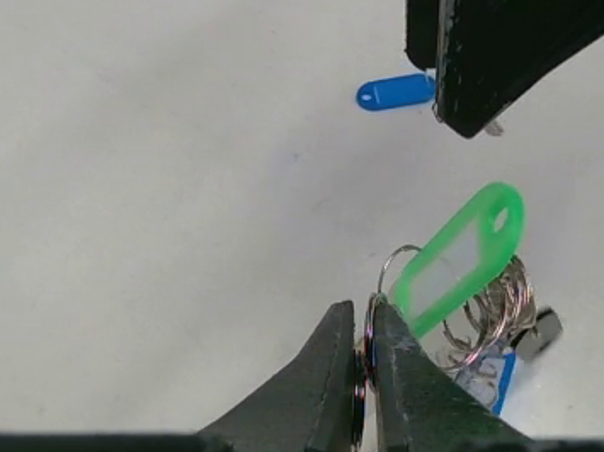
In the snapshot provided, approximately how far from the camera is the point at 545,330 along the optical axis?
30.0cm

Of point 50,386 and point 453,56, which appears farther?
point 50,386

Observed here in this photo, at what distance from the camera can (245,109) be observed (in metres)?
0.41

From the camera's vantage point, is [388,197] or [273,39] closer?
[388,197]

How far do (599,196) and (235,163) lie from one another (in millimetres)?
202

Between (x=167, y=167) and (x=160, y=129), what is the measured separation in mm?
29

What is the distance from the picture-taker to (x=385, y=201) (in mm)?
360

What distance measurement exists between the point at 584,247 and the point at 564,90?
0.11 meters

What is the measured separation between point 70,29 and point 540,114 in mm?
313

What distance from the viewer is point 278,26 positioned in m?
0.44

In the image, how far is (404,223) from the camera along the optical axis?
351mm

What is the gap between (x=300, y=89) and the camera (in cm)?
41.0

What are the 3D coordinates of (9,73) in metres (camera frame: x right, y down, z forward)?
(-0.188, -0.098, 0.452)

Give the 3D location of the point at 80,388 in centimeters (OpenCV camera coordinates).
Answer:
(-10.5, 7.8, 32.9)

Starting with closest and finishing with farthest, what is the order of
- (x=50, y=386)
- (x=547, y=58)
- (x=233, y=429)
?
1. (x=233, y=429)
2. (x=547, y=58)
3. (x=50, y=386)

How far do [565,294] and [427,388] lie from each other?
0.25 m

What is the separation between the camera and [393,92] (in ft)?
1.30

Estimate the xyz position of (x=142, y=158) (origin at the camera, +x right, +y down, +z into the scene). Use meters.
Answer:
(-0.092, -0.039, 0.399)

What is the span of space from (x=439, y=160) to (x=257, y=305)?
0.421ft

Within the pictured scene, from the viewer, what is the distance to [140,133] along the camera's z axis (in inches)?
16.11

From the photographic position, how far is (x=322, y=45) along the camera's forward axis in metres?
0.43

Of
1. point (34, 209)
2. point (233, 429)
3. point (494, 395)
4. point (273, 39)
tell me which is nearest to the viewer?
point (233, 429)

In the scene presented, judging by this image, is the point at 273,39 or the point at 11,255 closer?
the point at 11,255
